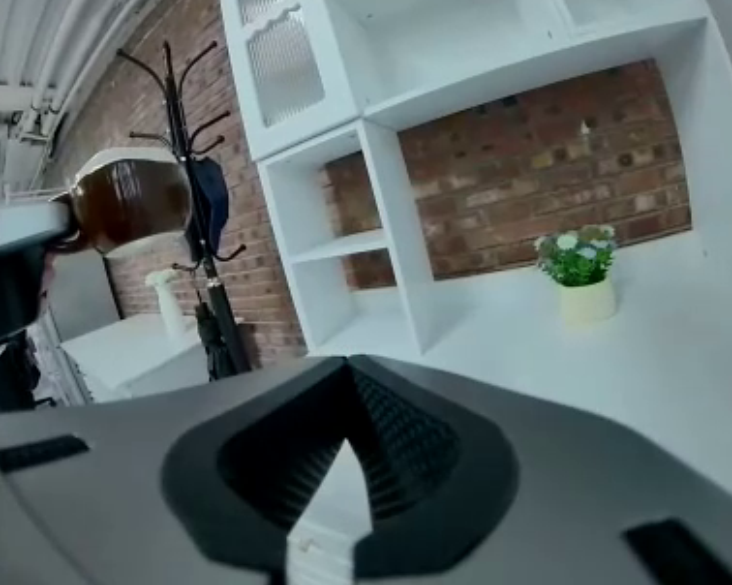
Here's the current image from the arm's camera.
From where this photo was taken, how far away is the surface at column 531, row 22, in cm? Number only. 39.9
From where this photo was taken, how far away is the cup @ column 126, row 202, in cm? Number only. 17.3
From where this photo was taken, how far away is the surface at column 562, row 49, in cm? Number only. 32.0
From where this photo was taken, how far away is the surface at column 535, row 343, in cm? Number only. 55.3
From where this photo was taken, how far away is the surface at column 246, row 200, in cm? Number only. 107.7
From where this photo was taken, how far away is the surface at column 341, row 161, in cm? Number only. 86.5
